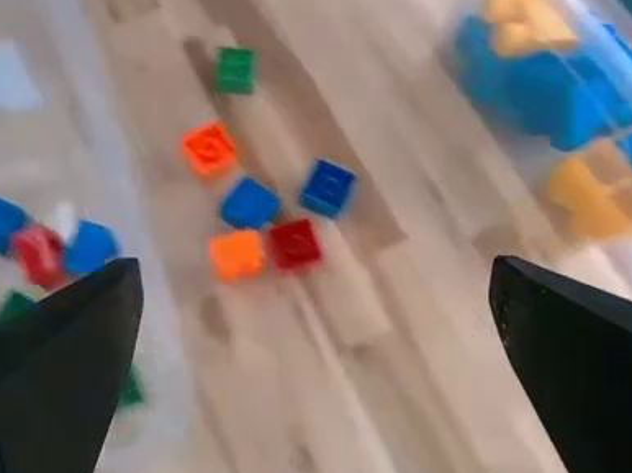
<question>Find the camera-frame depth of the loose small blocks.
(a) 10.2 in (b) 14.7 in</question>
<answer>(b)</answer>
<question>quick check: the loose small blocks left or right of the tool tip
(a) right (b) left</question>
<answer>(b)</answer>
